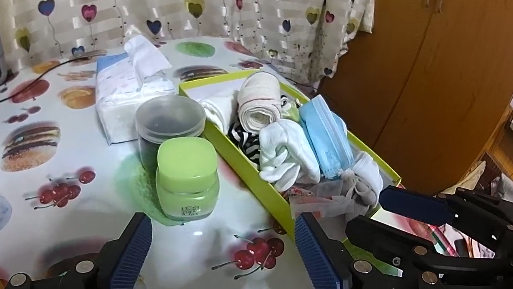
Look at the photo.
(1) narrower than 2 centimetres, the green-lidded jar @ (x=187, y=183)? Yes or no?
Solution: No.
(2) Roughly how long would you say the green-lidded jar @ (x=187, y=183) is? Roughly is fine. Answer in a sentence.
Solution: I'd guess 7 centimetres.
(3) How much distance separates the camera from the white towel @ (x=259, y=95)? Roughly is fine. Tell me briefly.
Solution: Somewhere near 25 centimetres.
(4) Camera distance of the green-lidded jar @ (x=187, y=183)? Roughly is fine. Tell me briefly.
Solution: Close to 18 centimetres.
